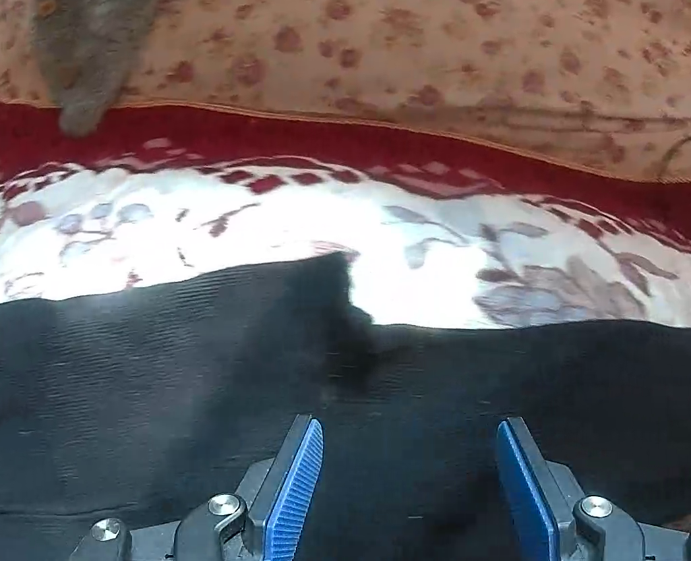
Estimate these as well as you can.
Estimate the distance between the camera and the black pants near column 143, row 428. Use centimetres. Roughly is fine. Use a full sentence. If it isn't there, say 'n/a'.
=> The distance between the lens and the black pants near column 143, row 428 is 14 cm.
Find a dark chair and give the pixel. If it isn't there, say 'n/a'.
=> n/a
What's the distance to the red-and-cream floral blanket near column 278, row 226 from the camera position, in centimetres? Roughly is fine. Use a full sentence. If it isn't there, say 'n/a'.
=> From where the picture was taken, the red-and-cream floral blanket near column 278, row 226 is about 27 cm away.
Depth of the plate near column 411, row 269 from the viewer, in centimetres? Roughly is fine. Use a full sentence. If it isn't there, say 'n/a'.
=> n/a
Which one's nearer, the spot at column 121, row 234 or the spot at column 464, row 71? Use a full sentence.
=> Between the spot at column 121, row 234 and the spot at column 464, row 71, the one more in the foreground is the spot at column 121, row 234.
